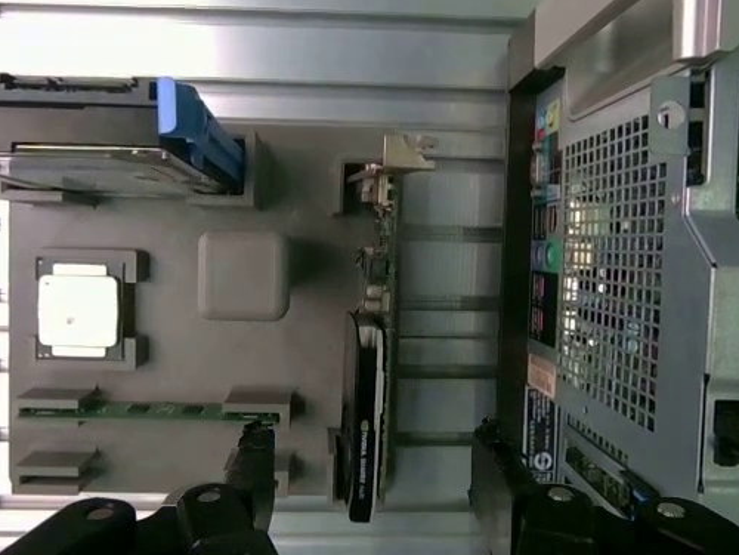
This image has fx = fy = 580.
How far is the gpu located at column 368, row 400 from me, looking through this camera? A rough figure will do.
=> roughly 0.26 meters
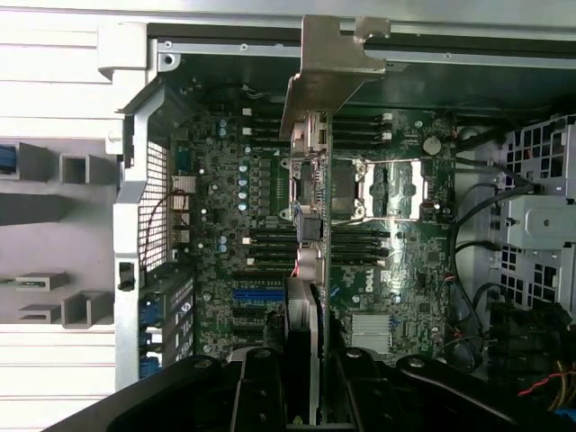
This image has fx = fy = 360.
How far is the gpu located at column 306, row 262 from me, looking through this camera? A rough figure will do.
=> roughly 0.15 meters
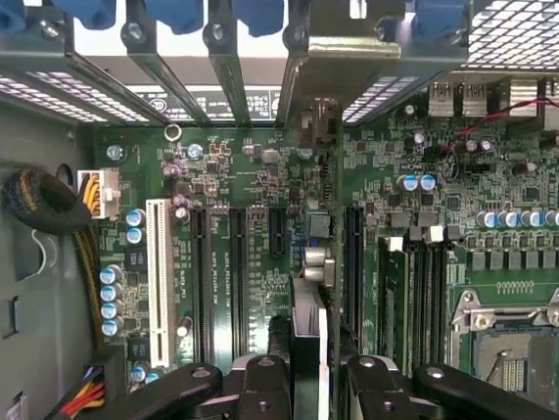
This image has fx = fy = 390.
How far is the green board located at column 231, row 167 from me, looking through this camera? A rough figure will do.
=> roughly 0.21 meters
